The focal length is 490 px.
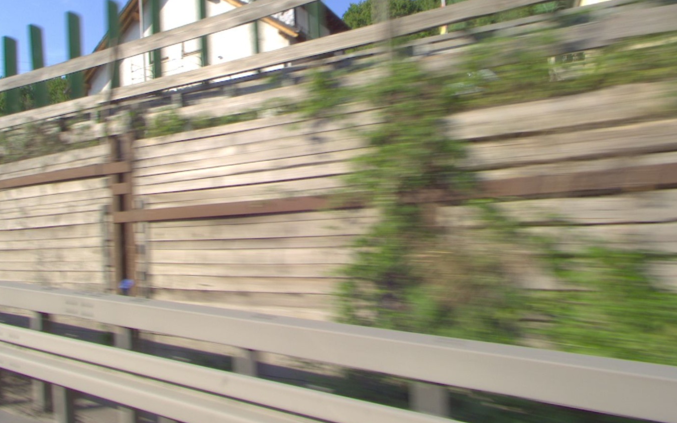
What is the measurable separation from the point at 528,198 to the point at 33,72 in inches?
229

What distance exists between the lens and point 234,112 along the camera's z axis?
4.17 m

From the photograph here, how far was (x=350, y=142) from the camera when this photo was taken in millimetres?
3531

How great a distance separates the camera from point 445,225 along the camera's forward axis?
3.16m

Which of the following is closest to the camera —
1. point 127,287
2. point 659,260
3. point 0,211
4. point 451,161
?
point 659,260

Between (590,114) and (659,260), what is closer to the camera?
(659,260)

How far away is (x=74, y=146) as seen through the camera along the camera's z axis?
17.5 feet

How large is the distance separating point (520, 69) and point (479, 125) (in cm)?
38

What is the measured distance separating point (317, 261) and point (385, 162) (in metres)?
0.88

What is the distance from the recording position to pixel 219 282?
158 inches

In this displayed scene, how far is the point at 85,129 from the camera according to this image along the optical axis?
5052 millimetres

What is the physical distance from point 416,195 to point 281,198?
1.07 meters

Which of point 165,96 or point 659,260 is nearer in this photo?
point 659,260

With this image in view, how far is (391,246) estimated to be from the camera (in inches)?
132

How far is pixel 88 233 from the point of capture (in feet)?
15.7

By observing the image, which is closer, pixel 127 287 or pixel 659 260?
pixel 659 260

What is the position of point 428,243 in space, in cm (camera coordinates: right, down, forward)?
(57, 20, 318)

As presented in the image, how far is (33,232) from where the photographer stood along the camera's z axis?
5.26 metres

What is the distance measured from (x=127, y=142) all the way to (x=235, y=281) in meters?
1.86

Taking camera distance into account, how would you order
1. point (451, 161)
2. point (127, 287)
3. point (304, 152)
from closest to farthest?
point (451, 161), point (304, 152), point (127, 287)

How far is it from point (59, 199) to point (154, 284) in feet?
5.38

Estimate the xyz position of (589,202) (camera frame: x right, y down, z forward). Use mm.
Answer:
(1396, -51, 2865)

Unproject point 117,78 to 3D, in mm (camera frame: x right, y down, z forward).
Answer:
(-2600, -1510, 5547)
